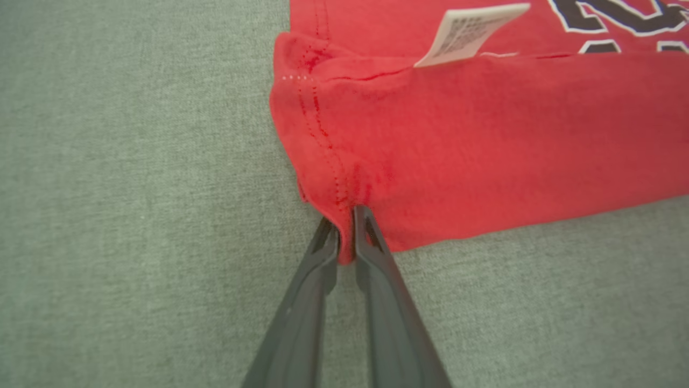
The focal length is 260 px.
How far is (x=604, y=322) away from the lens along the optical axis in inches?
3.70

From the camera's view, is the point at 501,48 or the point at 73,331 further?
the point at 501,48

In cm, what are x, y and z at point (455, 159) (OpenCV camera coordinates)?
(4.5, -1.0, 10.5)

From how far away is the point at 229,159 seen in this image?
103mm

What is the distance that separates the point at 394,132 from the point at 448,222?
1.62 inches

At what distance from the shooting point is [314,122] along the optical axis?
103 millimetres

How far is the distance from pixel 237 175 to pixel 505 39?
141 mm

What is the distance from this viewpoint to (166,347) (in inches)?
3.37

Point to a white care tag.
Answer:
[473,32]

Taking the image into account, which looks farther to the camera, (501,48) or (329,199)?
(501,48)

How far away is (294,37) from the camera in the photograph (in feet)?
0.36

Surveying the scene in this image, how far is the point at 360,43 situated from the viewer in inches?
4.79

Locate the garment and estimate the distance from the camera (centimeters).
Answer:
[484,134], 10.8 centimeters

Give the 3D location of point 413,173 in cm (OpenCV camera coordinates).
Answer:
(2.8, -0.5, 10.2)

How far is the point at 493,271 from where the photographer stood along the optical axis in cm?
9.6

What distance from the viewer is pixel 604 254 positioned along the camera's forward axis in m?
0.10

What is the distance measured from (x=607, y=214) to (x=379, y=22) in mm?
132

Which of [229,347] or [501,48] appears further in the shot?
[501,48]

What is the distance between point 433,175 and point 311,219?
0.164ft
